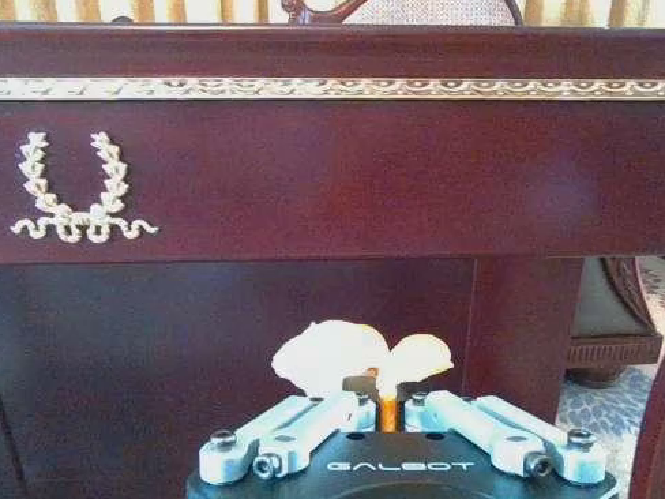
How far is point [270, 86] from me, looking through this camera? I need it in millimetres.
326 millimetres
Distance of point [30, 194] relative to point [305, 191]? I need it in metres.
0.17 metres
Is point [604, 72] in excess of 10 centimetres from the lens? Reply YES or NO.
YES
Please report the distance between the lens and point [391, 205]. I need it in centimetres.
36 centimetres
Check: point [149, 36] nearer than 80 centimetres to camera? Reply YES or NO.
YES
